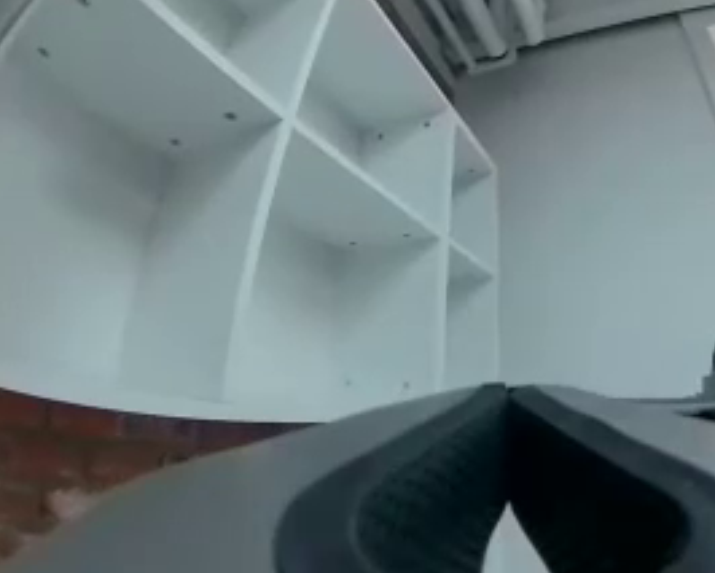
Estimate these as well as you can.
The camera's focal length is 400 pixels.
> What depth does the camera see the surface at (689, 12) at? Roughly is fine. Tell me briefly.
Roughly 1017 mm from the viewpoint.
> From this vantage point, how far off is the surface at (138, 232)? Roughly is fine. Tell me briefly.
About 575 mm from the camera.
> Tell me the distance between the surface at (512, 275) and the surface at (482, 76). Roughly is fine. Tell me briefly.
952 mm
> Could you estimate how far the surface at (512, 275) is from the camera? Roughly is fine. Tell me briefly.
1277 mm, roughly.
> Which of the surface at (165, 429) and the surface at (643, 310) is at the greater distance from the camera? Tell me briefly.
The farther one is the surface at (643, 310).
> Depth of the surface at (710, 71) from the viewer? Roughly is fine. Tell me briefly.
The surface at (710, 71) sits about 947 mm away.
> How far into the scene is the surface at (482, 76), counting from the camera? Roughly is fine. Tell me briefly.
Estimated at 1579 mm.
